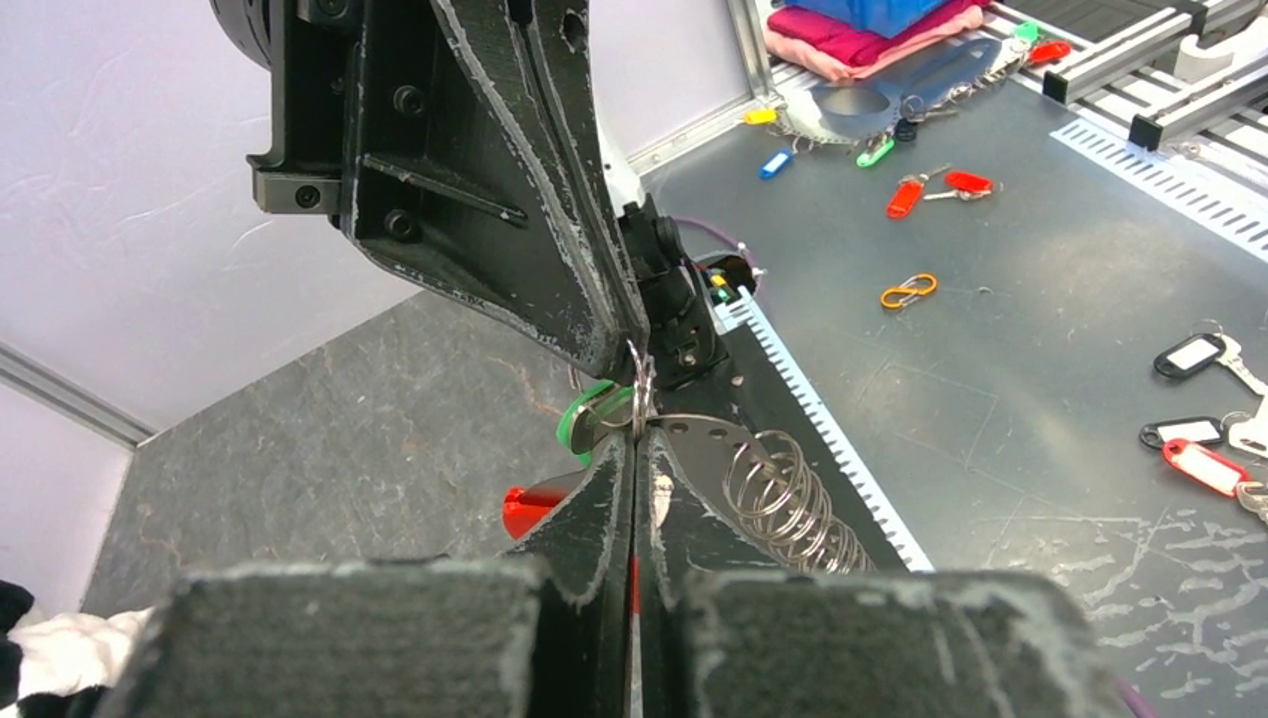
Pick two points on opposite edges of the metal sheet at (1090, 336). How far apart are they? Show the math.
Real span ≈ 33.2 cm
Edges: (887, 492), (1217, 240)
Apparent span = √((1217 - 887)² + (492 - 240)²) = 415 px
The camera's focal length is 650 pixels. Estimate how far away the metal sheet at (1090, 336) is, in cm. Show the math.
Distance from the camera = focal length × real span / apparent span = 650 × 33.2 / 415 = 52.0 cm
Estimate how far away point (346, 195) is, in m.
0.160
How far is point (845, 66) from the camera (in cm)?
79.1
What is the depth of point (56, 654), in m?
0.475
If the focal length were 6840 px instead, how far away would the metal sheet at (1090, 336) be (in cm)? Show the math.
Distance from the camera = focal length × real span / apparent span = 6840 × 33.2 / 415 = 547.2 cm
